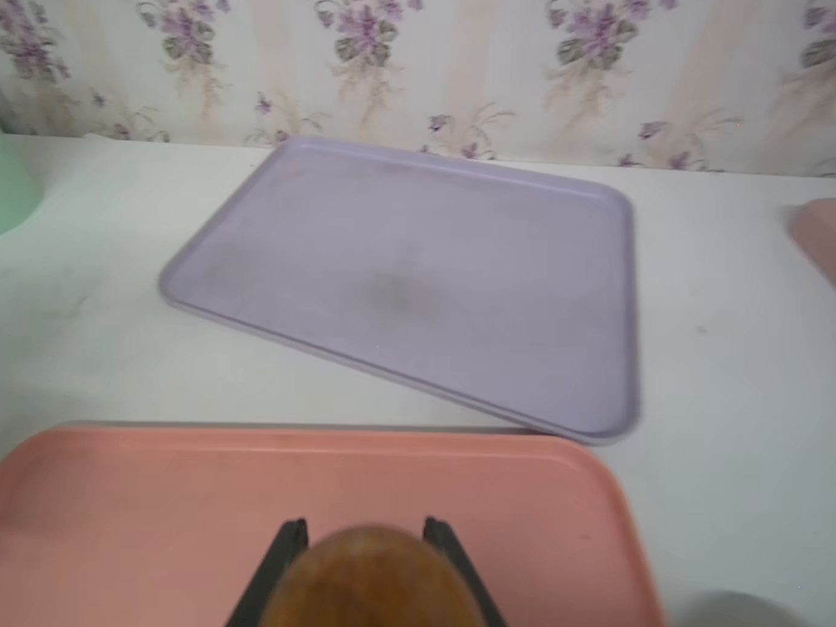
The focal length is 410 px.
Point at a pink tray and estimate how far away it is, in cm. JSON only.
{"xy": [128, 523], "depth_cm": 24.3}
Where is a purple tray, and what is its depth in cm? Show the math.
Location: (449, 274)
Opposite edges: (231, 197), (635, 328)
Span in pixels = √((635 - 231)² + (328 - 197)²) = 425 px
Real span ≈ 38.7 cm
Depth = focal length × real span / span in pixels = 410 × 38.7 / 425 = 37.3 cm
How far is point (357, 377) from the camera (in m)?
0.298
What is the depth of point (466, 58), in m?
0.439
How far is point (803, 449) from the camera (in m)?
0.252
